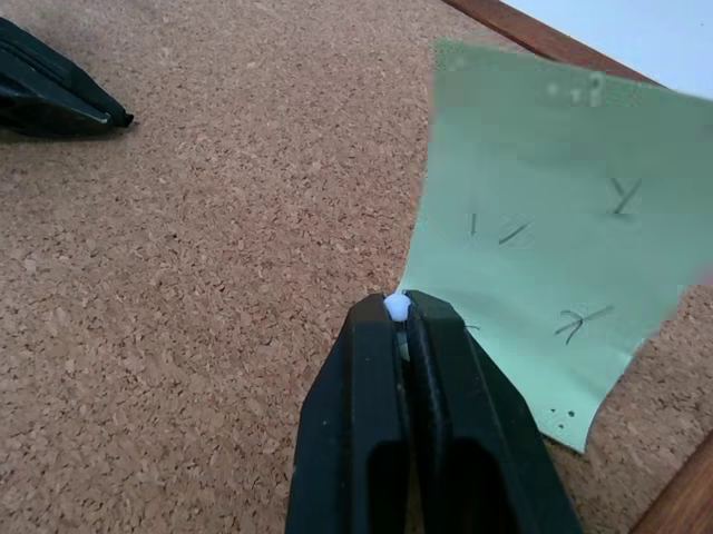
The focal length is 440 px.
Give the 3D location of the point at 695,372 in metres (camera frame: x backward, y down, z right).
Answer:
(-0.104, 0.025, 0.082)

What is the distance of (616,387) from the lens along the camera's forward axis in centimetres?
10.0

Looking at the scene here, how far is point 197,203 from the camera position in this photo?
128mm

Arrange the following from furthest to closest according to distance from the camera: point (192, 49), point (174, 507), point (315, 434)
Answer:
point (192, 49), point (174, 507), point (315, 434)

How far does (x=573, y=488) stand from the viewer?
8.9 centimetres

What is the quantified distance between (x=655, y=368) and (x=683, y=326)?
16 millimetres

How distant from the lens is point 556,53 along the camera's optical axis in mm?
179

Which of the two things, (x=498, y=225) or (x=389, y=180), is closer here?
(x=498, y=225)

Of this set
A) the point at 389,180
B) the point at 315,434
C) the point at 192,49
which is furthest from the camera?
the point at 192,49

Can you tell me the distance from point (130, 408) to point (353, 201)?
0.257 feet

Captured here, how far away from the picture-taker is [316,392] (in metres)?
0.070

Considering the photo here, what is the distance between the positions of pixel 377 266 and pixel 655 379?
0.072 m

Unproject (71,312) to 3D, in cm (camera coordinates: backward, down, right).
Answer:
(-10.7, 1.1, -6.9)

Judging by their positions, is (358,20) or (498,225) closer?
(498,225)

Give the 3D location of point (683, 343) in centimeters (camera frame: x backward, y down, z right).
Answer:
(-10.9, 1.8, 8.3)

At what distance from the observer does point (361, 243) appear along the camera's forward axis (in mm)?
122

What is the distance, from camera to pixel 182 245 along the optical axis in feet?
0.392

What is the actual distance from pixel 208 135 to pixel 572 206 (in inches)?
4.45

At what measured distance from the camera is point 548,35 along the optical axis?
0.186 m

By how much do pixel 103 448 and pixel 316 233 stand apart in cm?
7.1

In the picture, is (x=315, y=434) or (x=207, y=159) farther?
(x=207, y=159)

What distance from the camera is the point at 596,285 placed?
0.282 ft

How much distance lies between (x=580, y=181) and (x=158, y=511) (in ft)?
0.333
